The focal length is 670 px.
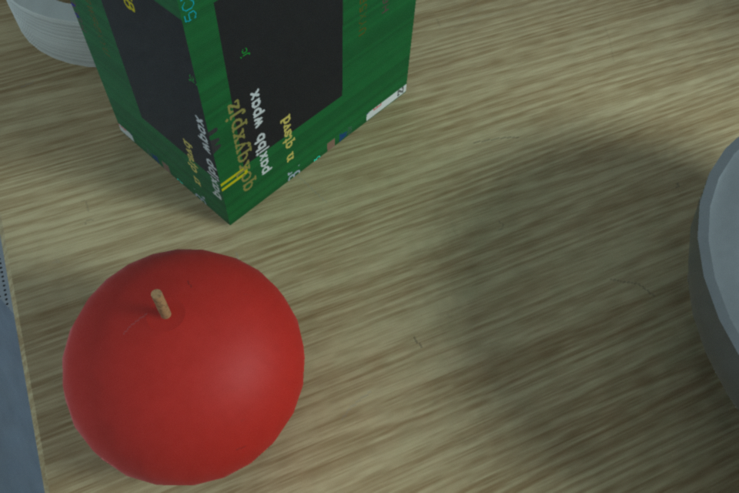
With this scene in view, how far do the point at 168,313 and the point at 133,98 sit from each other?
0.108m

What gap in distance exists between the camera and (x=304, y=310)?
0.229 m

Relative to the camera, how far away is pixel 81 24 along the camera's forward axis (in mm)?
225

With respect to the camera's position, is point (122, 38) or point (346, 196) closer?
point (122, 38)

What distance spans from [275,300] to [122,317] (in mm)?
39

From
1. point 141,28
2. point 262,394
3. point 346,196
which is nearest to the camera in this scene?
point 262,394

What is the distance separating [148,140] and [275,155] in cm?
5.1

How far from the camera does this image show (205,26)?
7.01 inches

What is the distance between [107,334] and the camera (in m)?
0.160

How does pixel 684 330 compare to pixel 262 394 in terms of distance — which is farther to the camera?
pixel 684 330

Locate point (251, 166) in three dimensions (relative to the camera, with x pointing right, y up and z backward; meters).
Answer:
(-0.041, 0.028, -0.234)

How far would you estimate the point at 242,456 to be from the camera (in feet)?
0.553

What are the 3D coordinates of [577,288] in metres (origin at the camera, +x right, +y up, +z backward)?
(0.074, -0.015, -0.238)

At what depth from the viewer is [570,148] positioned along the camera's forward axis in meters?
0.275

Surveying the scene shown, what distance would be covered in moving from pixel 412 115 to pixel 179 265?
0.142m

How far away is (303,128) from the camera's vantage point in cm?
24.4

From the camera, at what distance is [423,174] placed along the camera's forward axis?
264mm

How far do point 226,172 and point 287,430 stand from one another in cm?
8.7

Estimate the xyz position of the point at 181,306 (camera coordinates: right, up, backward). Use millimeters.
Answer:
(-46, -15, -162)

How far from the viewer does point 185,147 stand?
228 mm

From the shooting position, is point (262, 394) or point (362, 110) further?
point (362, 110)

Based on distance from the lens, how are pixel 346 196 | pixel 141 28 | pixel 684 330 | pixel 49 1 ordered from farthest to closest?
pixel 49 1 > pixel 346 196 > pixel 684 330 > pixel 141 28

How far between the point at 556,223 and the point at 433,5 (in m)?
0.135
